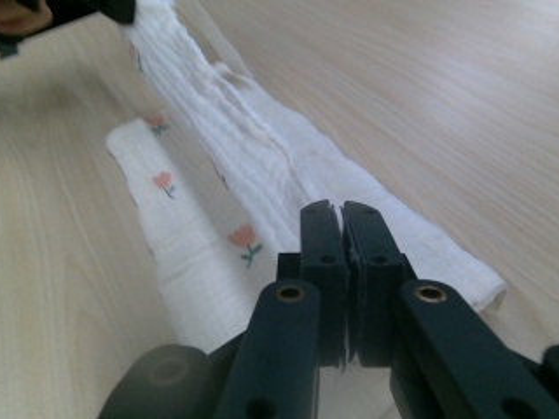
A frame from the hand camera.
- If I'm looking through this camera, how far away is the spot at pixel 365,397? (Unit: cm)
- Approximately 16.1 cm
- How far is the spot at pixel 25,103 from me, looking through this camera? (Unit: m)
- Approximately 0.379 m
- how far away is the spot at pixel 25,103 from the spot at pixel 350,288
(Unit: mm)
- Approximately 413 mm
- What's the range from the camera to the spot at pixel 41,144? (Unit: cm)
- Approximately 32.9 cm
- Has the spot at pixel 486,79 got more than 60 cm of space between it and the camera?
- Nope
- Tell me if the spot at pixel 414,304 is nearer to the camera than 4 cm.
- Nope
